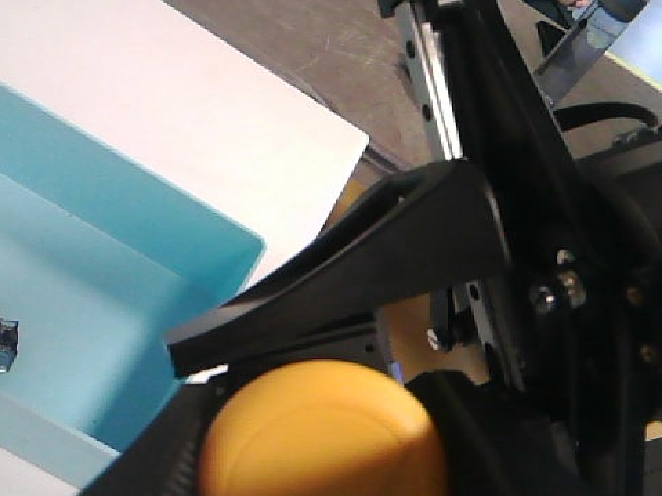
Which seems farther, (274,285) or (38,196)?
(38,196)

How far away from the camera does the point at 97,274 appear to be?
63.2 centimetres

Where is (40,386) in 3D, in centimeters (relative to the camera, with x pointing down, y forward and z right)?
(11.1, 55.2, -23.3)

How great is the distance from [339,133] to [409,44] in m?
0.76

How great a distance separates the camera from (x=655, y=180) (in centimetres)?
15.3

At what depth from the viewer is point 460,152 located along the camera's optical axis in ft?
0.54

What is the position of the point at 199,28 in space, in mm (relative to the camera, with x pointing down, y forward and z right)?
(-298, 924, -178)

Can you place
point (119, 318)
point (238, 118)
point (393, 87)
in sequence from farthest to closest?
point (393, 87) > point (238, 118) > point (119, 318)

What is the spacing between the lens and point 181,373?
145 millimetres

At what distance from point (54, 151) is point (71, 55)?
212 millimetres

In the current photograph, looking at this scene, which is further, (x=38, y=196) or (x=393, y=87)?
(x=393, y=87)

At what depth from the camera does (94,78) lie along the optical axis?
781mm

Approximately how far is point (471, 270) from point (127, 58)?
30.33 inches

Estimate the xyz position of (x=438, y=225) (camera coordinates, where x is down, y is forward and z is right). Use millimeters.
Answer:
(-5, 140, 22)

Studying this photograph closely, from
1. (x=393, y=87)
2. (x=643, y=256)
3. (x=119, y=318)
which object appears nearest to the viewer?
(x=643, y=256)

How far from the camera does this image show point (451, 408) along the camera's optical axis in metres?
0.11

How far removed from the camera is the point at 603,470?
0.473 feet

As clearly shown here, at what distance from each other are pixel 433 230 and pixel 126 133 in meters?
0.67

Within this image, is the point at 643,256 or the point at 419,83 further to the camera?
the point at 419,83

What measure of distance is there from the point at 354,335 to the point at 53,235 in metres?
0.55

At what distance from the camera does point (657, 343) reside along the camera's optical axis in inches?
5.63

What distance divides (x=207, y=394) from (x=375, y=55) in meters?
1.02

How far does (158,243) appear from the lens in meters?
0.66
